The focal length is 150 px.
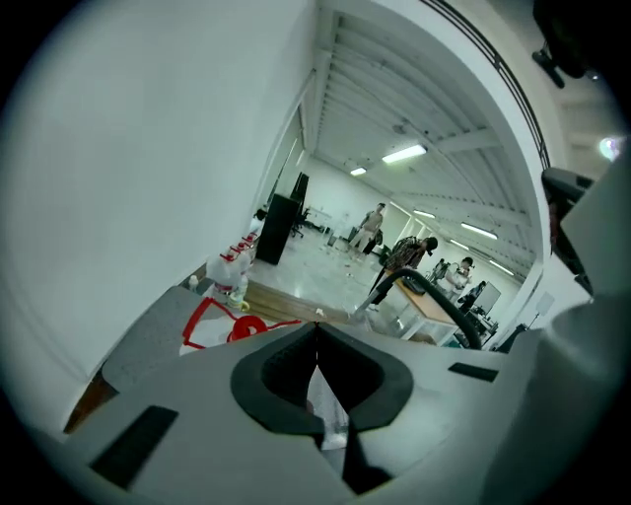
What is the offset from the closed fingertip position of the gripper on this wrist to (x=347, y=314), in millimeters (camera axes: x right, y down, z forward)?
(429, 781, 1711)

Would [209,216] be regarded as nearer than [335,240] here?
Yes

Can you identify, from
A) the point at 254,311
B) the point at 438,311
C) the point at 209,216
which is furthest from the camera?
the point at 438,311

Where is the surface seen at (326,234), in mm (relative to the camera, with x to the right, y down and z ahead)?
(451, -565, 5162)

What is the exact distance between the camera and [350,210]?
4.959 meters

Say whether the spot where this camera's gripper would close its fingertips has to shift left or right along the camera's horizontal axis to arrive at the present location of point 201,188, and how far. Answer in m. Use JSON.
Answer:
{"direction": "left", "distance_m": 0.633}

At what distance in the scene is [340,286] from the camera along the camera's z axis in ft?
8.564

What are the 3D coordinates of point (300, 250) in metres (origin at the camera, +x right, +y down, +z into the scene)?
(-0.314, -0.006, 3.367)

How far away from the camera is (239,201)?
1280 millimetres

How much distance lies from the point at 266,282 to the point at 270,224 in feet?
2.724

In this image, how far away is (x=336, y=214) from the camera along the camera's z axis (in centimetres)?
502.0

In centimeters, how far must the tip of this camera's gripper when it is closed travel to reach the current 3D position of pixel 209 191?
100.7

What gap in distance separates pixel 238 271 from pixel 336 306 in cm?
143.2

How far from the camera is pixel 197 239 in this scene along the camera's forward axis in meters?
0.832

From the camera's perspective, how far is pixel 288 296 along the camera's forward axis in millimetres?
1653

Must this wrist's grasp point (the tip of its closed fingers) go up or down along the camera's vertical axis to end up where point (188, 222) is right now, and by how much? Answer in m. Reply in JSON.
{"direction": "up", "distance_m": 0.210}

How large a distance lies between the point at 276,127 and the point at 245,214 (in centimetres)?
100.6

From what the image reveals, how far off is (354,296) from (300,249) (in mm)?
1608

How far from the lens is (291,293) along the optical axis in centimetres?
190.2

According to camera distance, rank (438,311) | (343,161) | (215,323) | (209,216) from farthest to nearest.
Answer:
1. (343,161)
2. (438,311)
3. (209,216)
4. (215,323)

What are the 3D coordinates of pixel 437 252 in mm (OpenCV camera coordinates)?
(4721, 104, 4731)

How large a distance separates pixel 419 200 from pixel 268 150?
5076mm

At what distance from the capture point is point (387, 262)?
2.208 metres

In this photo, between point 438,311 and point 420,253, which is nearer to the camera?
point 438,311

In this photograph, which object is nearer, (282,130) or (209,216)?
(209,216)

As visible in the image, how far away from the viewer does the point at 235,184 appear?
41.67 inches

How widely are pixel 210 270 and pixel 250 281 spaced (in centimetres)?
54.4
